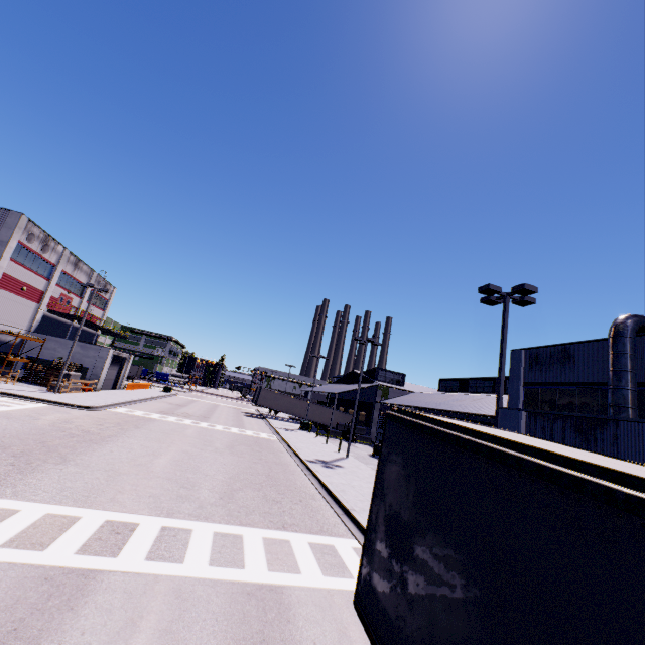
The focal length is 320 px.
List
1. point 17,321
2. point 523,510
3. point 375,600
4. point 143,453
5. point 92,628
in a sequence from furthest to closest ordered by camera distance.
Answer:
1. point 17,321
2. point 143,453
3. point 92,628
4. point 375,600
5. point 523,510

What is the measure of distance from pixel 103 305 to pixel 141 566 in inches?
2128

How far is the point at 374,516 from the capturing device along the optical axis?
4.70 m

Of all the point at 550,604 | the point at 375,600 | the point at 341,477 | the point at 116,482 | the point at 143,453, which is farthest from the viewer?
the point at 341,477

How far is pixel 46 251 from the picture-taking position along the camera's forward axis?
3434 centimetres

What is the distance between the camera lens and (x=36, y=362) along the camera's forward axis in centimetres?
3472

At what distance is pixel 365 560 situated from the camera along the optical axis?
15.2ft

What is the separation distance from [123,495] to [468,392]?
39.7 meters

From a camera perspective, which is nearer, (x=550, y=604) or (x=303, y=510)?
(x=550, y=604)

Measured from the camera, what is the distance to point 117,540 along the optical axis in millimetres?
7699

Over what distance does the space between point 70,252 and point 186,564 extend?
43.4m

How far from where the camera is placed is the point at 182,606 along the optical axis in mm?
5984

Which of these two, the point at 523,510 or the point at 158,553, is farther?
the point at 158,553

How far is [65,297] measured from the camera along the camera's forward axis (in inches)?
1565

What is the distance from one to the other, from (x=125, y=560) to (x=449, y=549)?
7.33m

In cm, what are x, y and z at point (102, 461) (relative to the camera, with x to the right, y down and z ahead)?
(-911, 573, 1334)

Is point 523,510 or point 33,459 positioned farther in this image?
point 33,459

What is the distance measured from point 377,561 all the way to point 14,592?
20.5ft

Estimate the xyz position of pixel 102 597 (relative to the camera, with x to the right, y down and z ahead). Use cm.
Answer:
(-396, 493, 579)

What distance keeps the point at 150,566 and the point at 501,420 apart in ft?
38.6

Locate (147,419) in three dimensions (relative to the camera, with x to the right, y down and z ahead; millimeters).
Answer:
(-14055, 7817, 25922)

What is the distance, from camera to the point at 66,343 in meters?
35.6

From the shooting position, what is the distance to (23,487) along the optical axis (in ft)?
31.1
